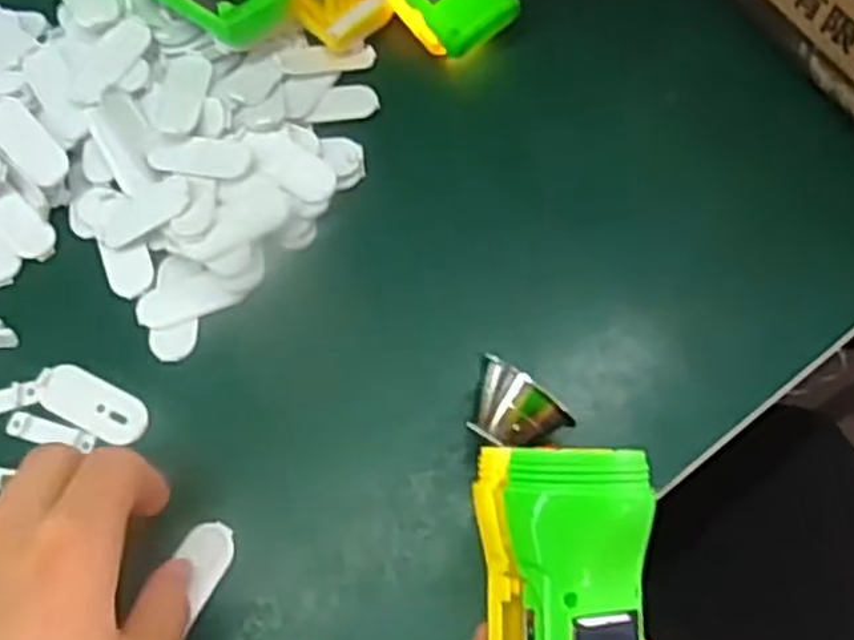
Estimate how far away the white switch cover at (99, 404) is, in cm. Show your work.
Opposite edges: (39, 375), (144, 432)
Actual size ≈ 4.9 cm
Apparent size = √((144 − 39)² + (432 − 375)²) = 119 px
Focal length ≈ 880 px
Depth = focal length × actual size ÷ apparent size = 880 × 4.9 ÷ 119 = 36.2 cm
